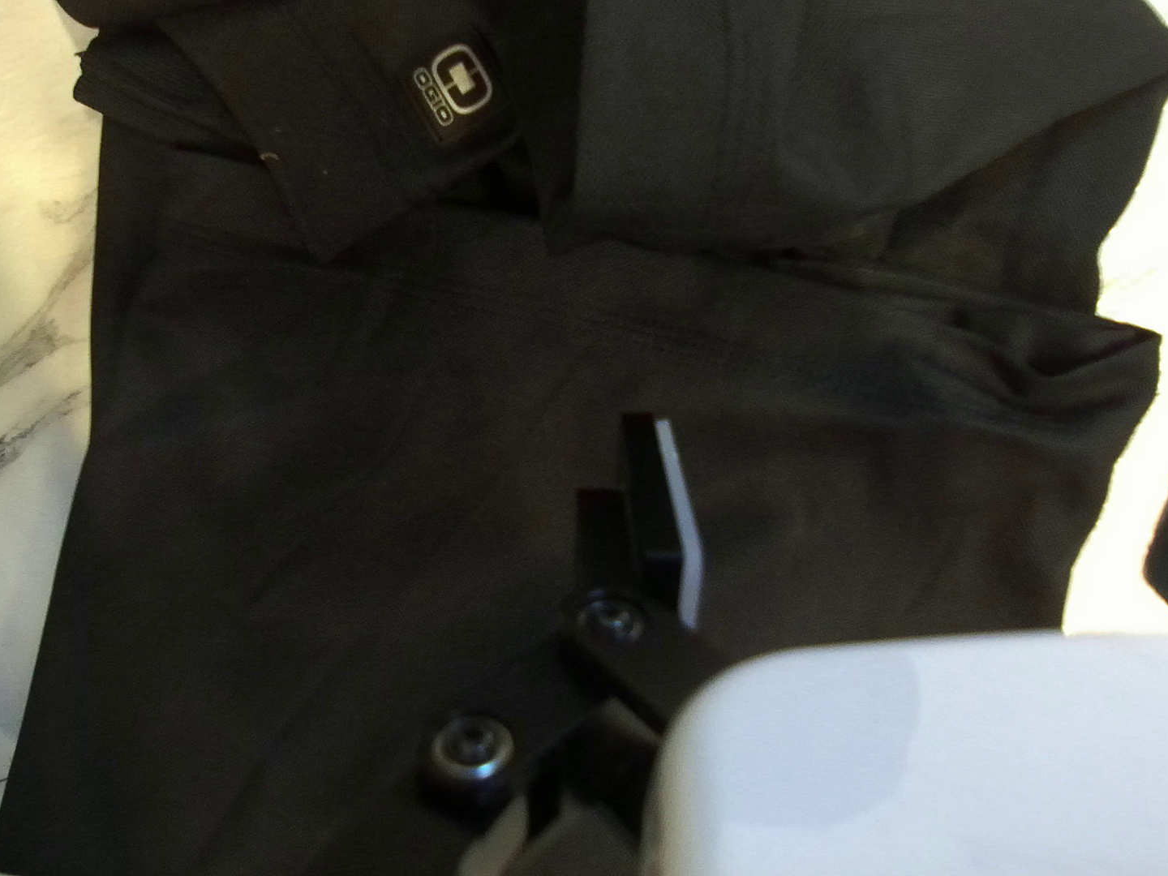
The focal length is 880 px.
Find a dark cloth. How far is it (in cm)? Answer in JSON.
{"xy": [787, 220], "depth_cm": 18.0}
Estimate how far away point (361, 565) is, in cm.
23.2
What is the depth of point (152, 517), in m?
0.247
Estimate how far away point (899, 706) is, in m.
0.072
